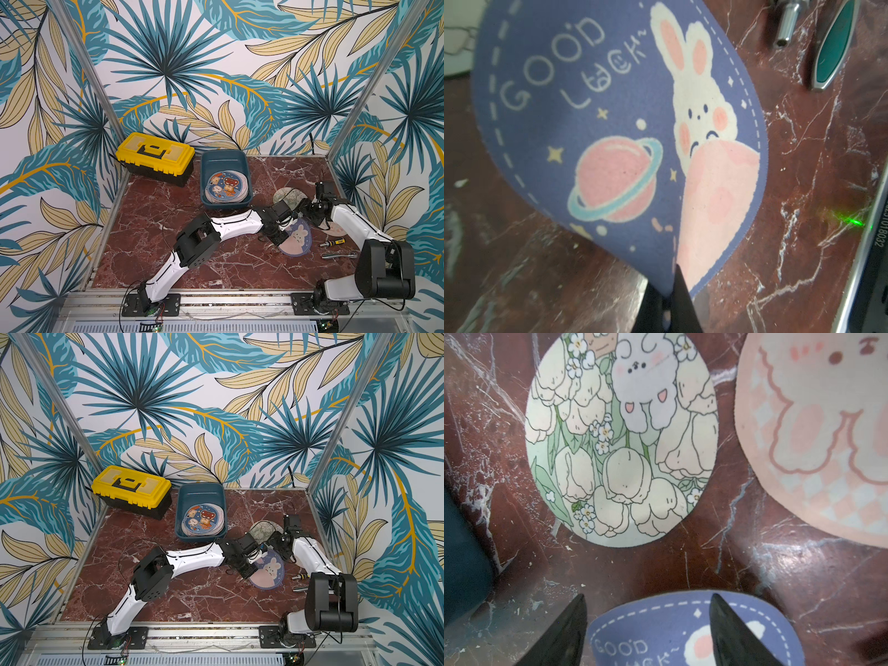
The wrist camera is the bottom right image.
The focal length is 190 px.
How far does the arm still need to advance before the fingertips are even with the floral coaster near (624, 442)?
around 9.5 cm
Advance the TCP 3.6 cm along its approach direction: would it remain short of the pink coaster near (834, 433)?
yes
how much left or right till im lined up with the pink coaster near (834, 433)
right by 10.9 cm
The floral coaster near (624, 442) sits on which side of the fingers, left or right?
left
